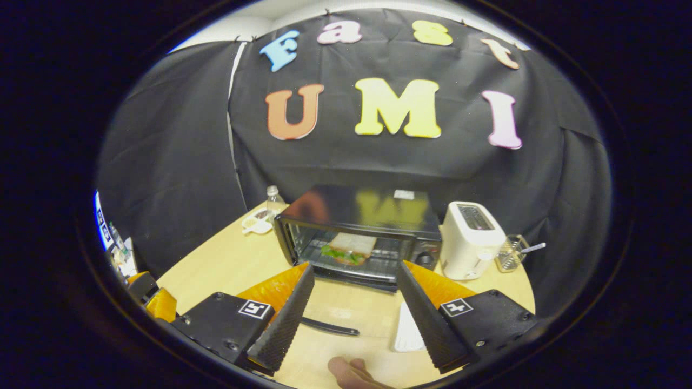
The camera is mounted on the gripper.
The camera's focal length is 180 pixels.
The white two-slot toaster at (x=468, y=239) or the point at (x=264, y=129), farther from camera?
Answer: point at (x=264, y=129)
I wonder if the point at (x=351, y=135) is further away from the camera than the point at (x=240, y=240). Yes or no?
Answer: Yes
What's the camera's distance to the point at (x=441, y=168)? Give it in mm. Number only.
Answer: 652
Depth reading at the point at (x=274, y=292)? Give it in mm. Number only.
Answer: 93
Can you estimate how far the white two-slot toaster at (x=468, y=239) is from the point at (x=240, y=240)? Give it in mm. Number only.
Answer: 700
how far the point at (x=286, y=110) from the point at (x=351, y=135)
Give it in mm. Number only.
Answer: 374
